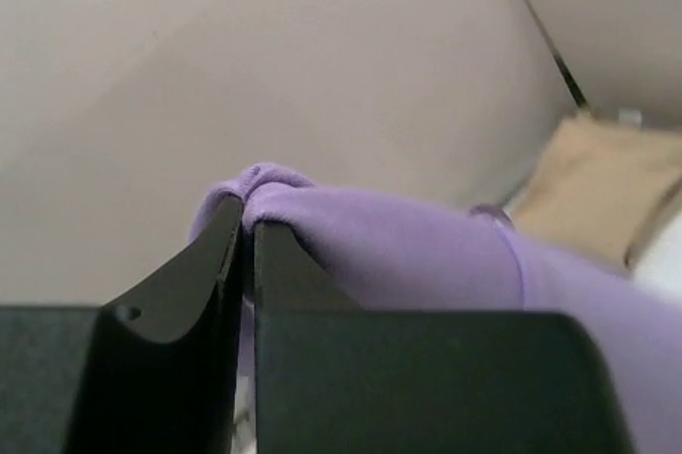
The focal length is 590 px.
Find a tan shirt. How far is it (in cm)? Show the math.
Position in the image: (615, 184)
Endpoints: (551, 138), (674, 214)
Span in the image = √((674 - 551)² + (214 - 138)²) = 145 px
Real span ≈ 20.7 cm
Distance from the camera = focal length × real span / span in the image = 590 × 20.7 / 145 = 84.2 cm
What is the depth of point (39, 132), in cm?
71.2
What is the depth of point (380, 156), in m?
0.875
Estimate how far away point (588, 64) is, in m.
0.870
